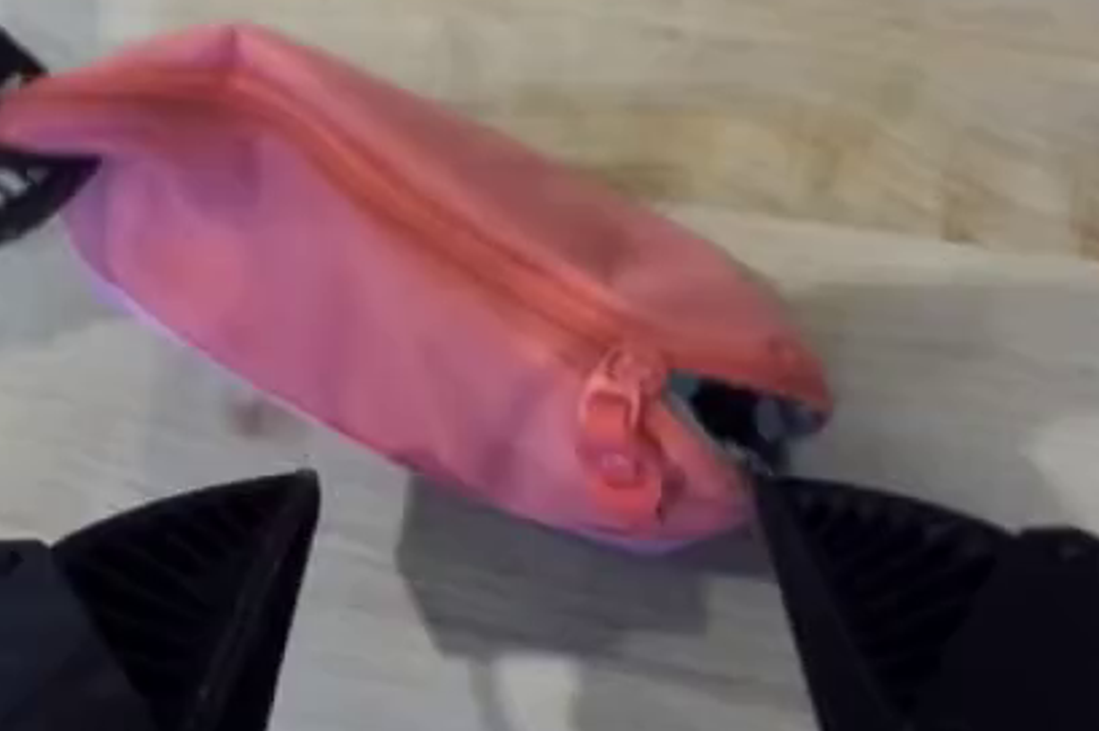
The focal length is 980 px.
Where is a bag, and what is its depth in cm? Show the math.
Location: (423, 283)
Edges: (24, 86), (693, 420)
Apparent size = sqrt((693 - 24)**2 + (420 - 86)**2) = 748 px
Real size ~ 17.0 cm
Distance from the camera = focal length * real size / apparent size = 980 * 17.0 / 748 = 22.3 cm
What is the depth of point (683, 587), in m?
0.28
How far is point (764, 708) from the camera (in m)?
0.28
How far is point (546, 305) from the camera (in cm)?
20.7
